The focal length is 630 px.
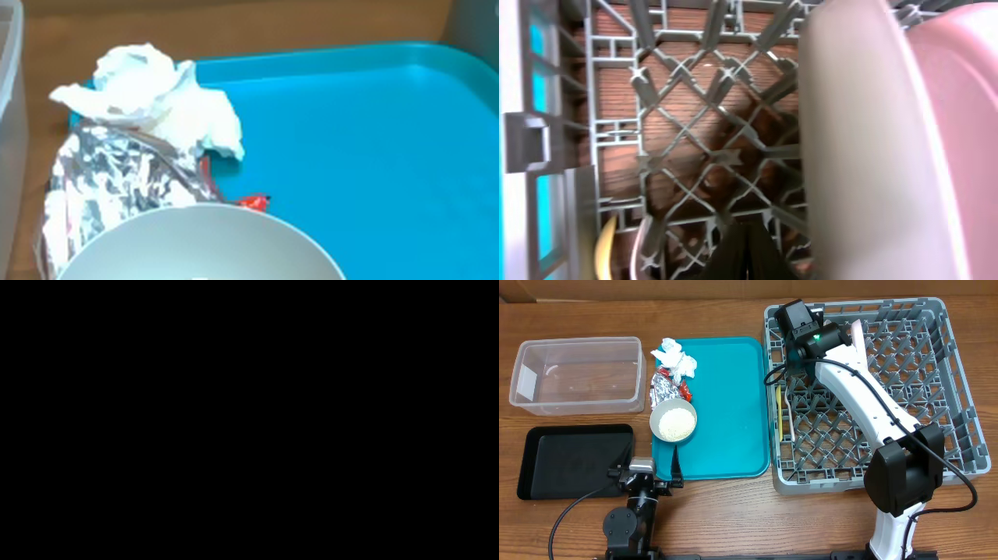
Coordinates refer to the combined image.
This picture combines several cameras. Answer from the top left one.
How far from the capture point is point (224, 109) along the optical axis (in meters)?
0.403

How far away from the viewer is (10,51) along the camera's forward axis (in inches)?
12.58

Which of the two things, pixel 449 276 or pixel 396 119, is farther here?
pixel 396 119

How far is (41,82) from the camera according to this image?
0.489 meters

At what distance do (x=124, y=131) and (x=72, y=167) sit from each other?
3.4 centimetres

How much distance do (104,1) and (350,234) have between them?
36.7 cm

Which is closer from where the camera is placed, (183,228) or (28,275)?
(183,228)

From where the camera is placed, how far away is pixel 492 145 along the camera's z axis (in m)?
0.425

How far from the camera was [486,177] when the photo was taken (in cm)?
39.7

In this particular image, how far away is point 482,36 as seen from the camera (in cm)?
49.0

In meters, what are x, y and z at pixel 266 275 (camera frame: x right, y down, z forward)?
(0.007, 0.061, 0.297)

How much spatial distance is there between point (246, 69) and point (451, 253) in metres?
0.208

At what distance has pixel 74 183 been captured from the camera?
1.064 feet

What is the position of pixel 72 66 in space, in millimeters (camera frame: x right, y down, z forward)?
(-149, -61, 512)

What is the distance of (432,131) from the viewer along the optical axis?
436 mm

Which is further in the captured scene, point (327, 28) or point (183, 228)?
point (327, 28)

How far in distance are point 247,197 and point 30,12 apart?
353 millimetres
